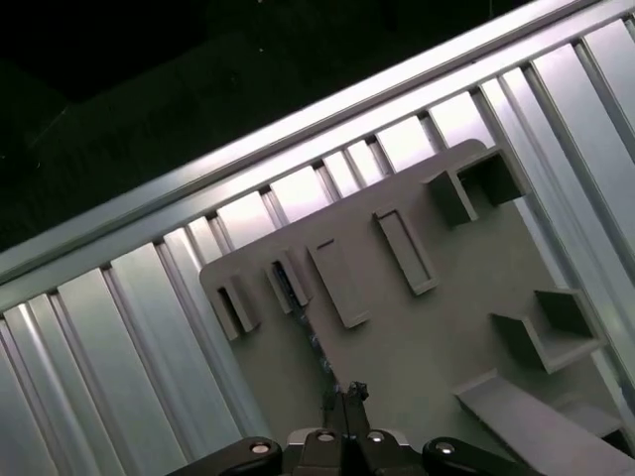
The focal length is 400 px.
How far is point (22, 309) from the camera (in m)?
0.258
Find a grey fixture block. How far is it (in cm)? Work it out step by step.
Position in the image: (548, 347)
Edge pixels: (509, 350), (589, 308)
Size in the image = √((589 - 509)² + (350 - 308)²) = 90 px
Real size ≈ 5.1 cm
Distance = focal length · real size / size in the image = 400 · 5.1 / 90 = 22.7 cm
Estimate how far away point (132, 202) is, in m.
0.261
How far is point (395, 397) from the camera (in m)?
0.250
